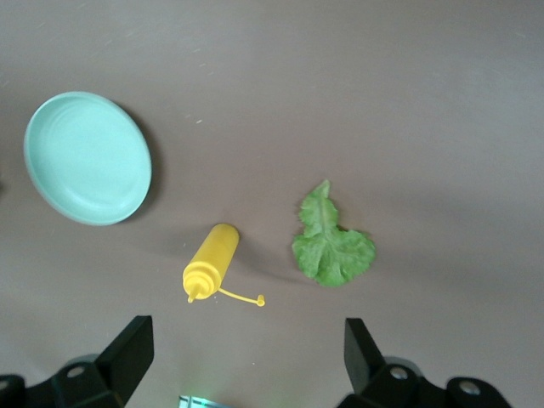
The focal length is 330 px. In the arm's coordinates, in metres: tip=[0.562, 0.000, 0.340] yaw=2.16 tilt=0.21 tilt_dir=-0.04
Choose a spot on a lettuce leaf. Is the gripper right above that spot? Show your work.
Lettuce leaf: at (331, 246)
Where the gripper would land: (292, 180)
Offset right in the image ≈ 0.060 m
Offset up in the image ≈ -0.100 m
Image right, in the arm's axes = (cos(yaw), sin(yaw)) = (cos(2.16), sin(2.16)) = (-0.556, 0.831)
Image up, in the arm's axes = (-sin(yaw), cos(yaw)) = (-0.831, -0.556)
Move = offset right × image right + offset up × image up = 0.060 × (-0.556, 0.831) + (-0.100) × (-0.831, -0.556) = (0.050, 0.105) m
Goal = tip + move = (0.562, 0.000) + (0.050, 0.105) = (0.612, 0.105) m
Distance to move = √(0.050² + 0.105²) = 0.116 m
Lined up (within 0.02 m)? 0.116 ≥ 0.02, so no
